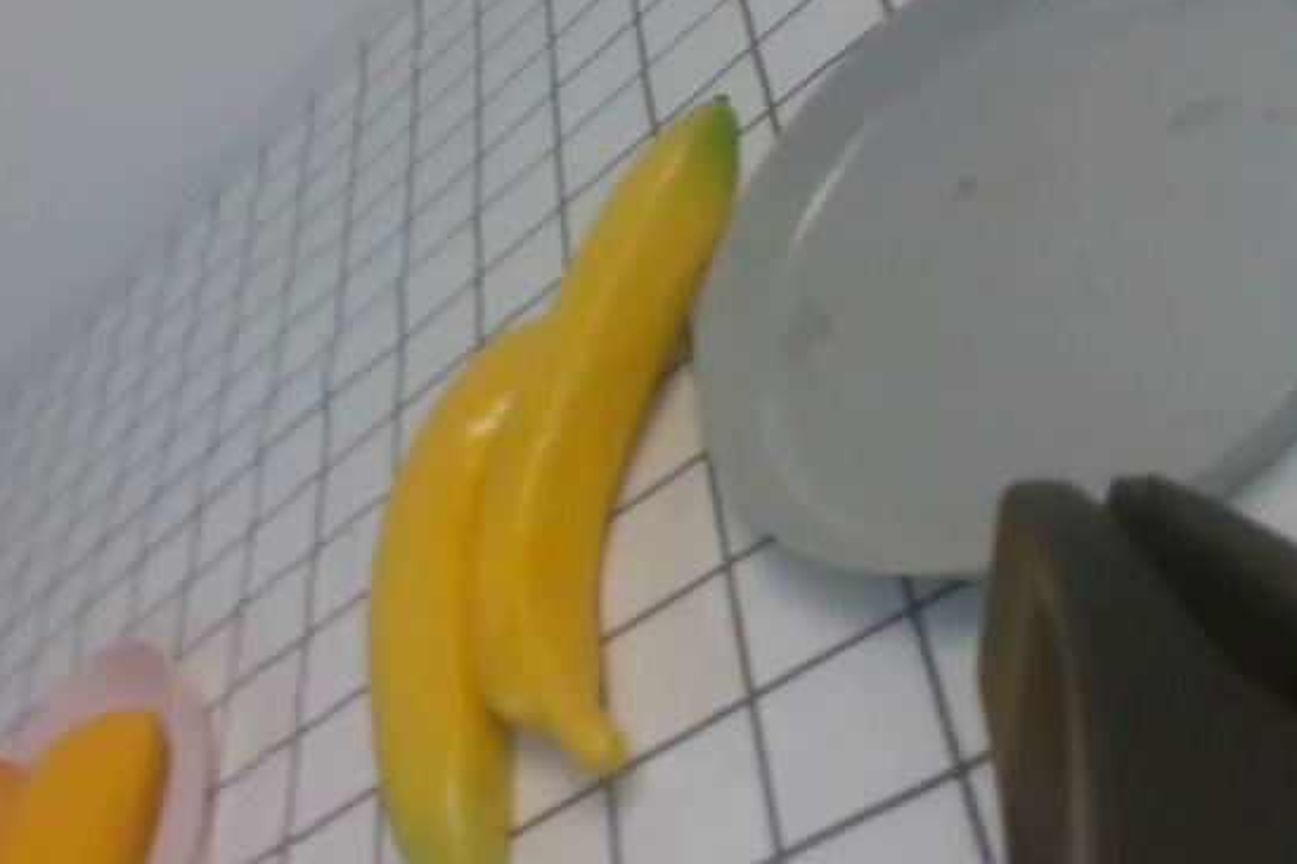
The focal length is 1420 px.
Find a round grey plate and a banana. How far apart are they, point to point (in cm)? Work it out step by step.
Round grey plate: at (1021, 254), depth ≈ 33.9 cm
Banana: at (621, 308), depth ≈ 39.6 cm
Gap in the image plane ≈ 9.2 cm
Depth gap = 39.6 − 33.9 = 5.7 cm
Straight-line distance = √(gap in the image plane² + depth gap²) = √(9.2² + 5.7²) = 10.8 cm
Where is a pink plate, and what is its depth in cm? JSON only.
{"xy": [131, 675], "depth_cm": 57.6}
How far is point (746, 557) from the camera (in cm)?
35.9
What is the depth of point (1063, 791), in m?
0.077
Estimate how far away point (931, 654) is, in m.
0.302
